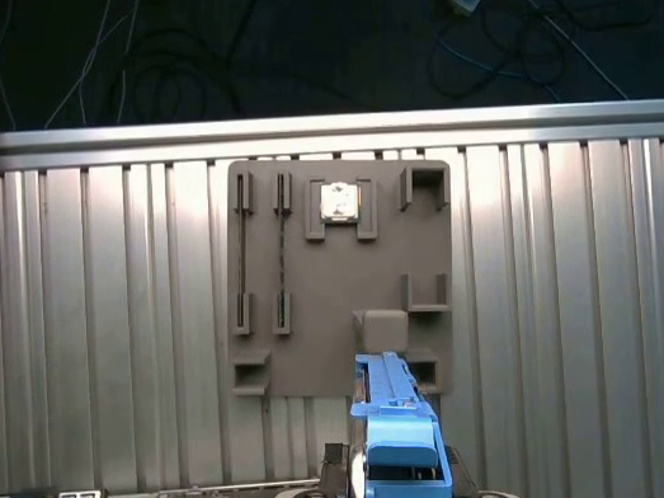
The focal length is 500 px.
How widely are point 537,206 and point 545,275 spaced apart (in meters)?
0.066

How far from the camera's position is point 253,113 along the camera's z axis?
52.13 inches

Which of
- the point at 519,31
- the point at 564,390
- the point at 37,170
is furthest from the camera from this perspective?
the point at 519,31

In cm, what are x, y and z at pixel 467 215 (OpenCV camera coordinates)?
(12.9, -3.2, 47.4)

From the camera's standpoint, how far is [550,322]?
0.462m

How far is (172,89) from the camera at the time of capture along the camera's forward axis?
1.333m

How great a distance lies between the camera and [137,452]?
0.462 m

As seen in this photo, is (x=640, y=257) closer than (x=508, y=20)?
Yes

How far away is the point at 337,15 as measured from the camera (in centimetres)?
133.2

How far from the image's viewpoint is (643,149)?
476mm

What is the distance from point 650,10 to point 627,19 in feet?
0.214

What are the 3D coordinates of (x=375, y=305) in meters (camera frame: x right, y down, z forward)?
(0.040, 0.052, 0.460)

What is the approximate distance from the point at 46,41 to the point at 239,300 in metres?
1.269

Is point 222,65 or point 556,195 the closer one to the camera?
point 556,195

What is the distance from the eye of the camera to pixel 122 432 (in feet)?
1.521

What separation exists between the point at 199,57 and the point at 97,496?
1213mm

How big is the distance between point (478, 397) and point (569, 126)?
27.2 centimetres

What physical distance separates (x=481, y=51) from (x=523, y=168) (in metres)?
0.971

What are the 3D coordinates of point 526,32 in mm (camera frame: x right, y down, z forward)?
(511, -567, 1317)

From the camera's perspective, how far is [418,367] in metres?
0.432

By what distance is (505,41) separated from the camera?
1.318 m

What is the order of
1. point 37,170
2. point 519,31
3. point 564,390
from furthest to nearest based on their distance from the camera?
point 519,31 → point 37,170 → point 564,390

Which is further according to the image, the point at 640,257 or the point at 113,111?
the point at 113,111
